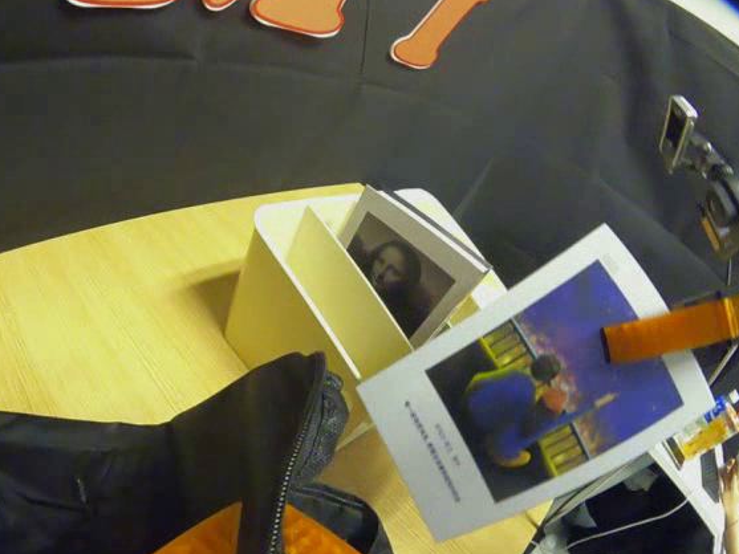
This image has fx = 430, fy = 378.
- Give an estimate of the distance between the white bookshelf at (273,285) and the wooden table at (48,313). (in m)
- 0.293 m
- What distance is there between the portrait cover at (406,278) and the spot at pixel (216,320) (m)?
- 0.258 m
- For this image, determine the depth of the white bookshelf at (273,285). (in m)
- 0.428 m
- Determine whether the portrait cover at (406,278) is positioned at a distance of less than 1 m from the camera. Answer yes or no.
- yes
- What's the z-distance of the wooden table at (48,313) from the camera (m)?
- 0.411 m
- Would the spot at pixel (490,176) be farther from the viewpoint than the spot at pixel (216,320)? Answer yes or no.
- yes
